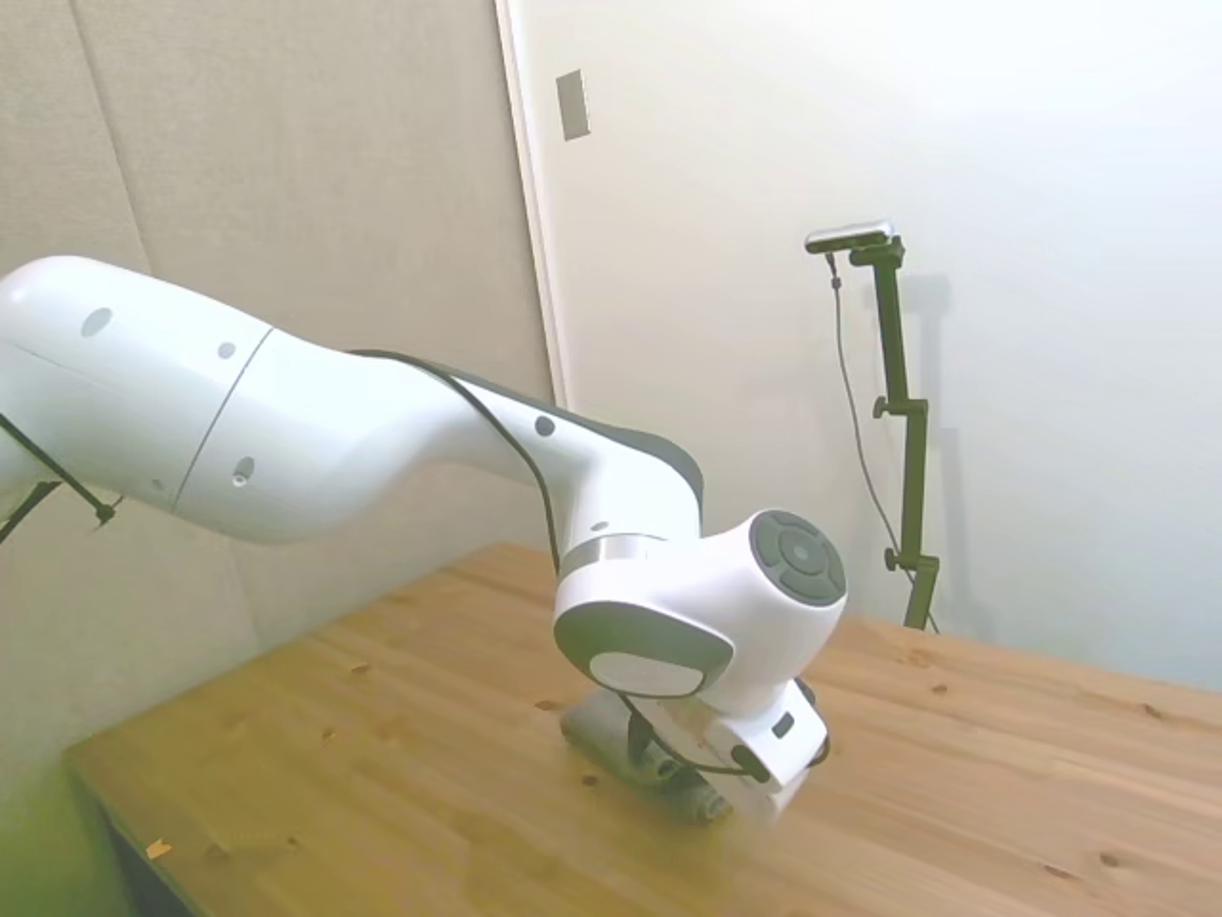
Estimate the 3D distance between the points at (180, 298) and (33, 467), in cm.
9.8
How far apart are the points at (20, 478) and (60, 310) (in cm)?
7.9
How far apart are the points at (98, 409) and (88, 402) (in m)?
0.005
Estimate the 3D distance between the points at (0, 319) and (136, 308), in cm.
5.0
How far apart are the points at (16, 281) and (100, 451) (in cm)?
8.0
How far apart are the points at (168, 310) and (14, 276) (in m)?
0.06
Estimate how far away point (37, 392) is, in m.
0.32
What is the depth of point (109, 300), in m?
0.34
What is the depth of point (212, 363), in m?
0.34
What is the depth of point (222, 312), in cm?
36.6
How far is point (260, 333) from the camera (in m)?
0.37
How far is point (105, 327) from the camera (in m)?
0.33
